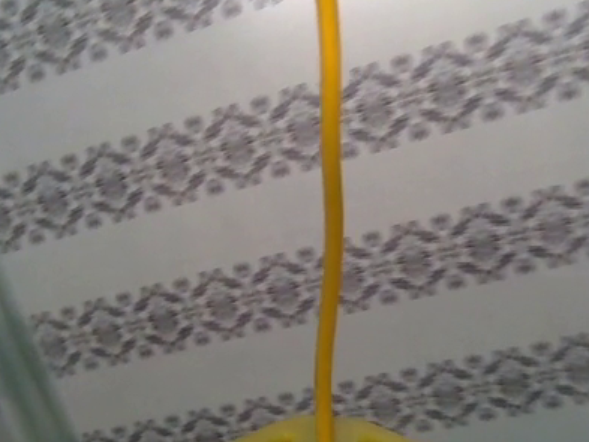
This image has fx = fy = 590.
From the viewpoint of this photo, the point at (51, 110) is 519 millimetres away.
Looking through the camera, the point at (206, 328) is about 553 millimetres away.
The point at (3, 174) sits 541 millimetres from the camera.
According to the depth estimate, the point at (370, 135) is 484 millimetres from the camera.
